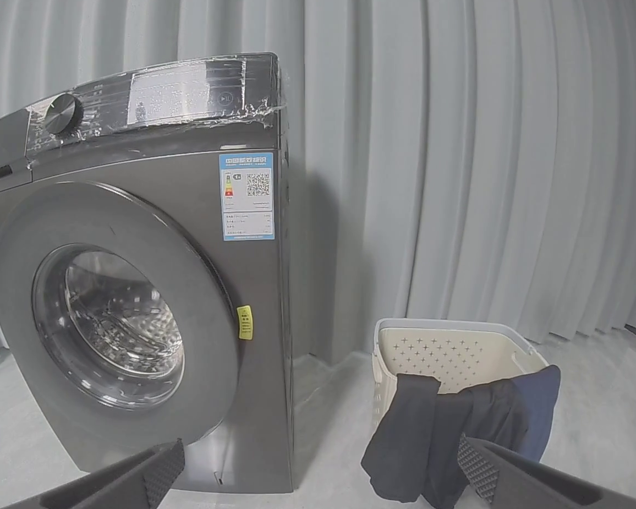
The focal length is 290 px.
If I drew a straight line from point (263,429) to point (241,255), how long would it be?
A: 58.0 cm
B: 103.4 cm
C: 32.6 cm
C
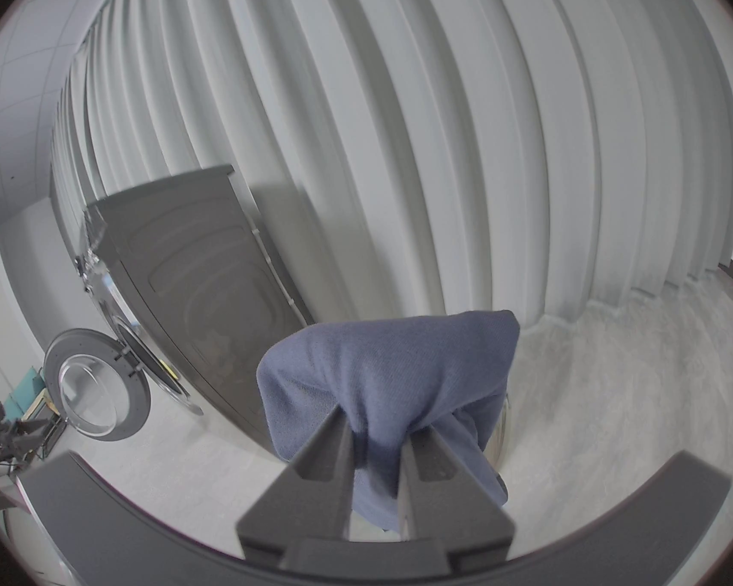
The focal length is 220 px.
If I drew a straight line from point (299,175) to point (562,224), how long would it be?
A: 165.7 cm
B: 86.7 cm
B
